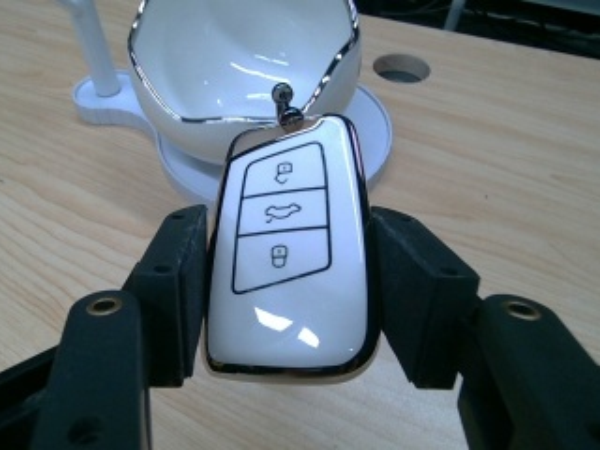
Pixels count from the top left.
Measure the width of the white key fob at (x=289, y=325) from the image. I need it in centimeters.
3.6 centimeters

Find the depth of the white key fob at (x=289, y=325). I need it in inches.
It's about 3.4 inches away.

